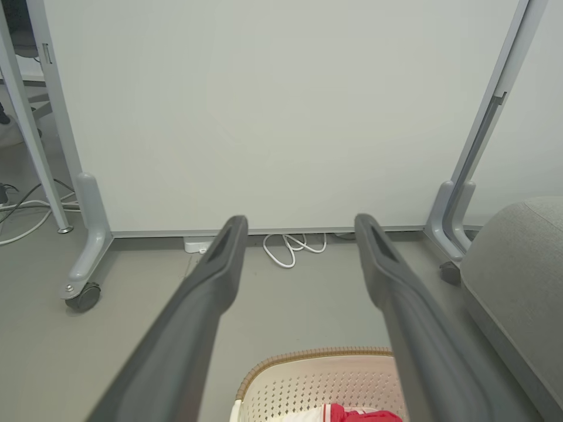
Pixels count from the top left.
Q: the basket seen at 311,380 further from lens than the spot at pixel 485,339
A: no
